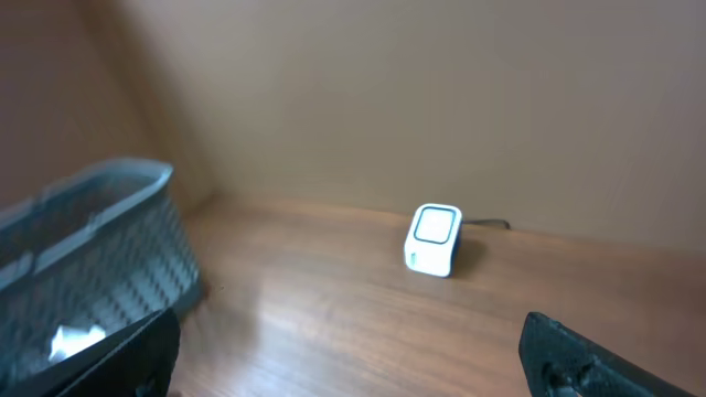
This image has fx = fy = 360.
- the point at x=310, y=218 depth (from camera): 94 centimetres.
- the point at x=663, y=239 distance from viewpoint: 62 centimetres.
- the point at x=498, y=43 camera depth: 57 centimetres.
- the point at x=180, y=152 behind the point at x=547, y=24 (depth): 56 centimetres.
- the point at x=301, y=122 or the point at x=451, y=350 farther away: The point at x=301, y=122.
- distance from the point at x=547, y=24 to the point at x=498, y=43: 7 centimetres.
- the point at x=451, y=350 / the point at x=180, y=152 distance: 94 centimetres.
